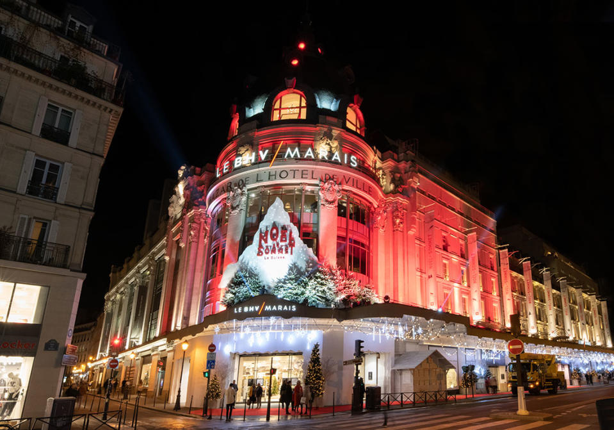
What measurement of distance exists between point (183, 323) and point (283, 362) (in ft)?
46.1

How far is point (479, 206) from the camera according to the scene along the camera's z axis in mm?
54594

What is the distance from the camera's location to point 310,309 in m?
29.2

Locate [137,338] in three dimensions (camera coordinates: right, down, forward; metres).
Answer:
(-22.34, 16.18, 58.41)

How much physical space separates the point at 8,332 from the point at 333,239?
21.5 metres

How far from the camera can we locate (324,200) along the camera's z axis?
34.8 meters

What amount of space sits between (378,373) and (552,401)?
37.6 feet

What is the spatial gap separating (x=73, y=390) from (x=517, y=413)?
21.6 meters

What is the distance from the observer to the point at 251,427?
1791cm

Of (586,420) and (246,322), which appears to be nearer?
(586,420)

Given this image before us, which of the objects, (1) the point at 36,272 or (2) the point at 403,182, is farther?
(2) the point at 403,182

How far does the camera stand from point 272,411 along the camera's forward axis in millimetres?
25969

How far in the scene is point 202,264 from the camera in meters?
42.6

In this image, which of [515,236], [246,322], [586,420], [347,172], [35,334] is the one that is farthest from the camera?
[515,236]

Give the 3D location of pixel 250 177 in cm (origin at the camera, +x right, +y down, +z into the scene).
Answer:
(-465, -307, 3662)

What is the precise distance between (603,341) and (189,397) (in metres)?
78.0

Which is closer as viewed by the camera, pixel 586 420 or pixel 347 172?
pixel 586 420

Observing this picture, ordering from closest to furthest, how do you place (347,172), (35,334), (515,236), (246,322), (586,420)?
1. (586,420)
2. (35,334)
3. (246,322)
4. (347,172)
5. (515,236)

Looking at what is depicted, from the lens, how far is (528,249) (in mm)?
73438

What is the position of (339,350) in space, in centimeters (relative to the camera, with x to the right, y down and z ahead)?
(215, 912, 2981)

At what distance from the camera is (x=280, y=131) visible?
3775 cm

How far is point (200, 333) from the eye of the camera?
114ft

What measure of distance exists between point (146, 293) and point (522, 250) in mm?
58912
